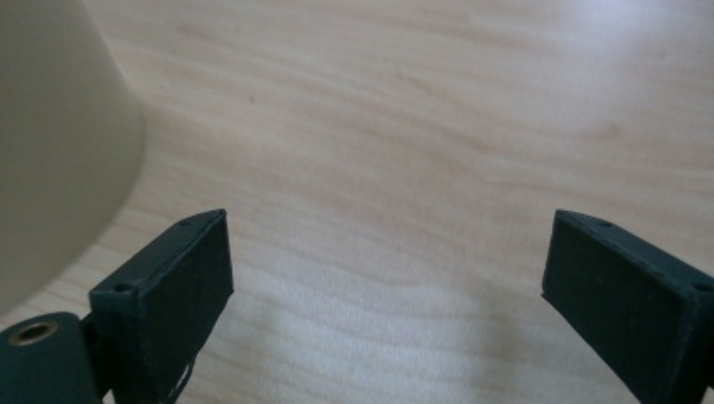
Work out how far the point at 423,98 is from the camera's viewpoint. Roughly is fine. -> 6 inches
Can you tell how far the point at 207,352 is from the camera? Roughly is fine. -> 4 inches
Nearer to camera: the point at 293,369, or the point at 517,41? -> the point at 293,369
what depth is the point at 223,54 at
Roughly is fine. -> 7 inches
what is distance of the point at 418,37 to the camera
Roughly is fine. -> 7 inches
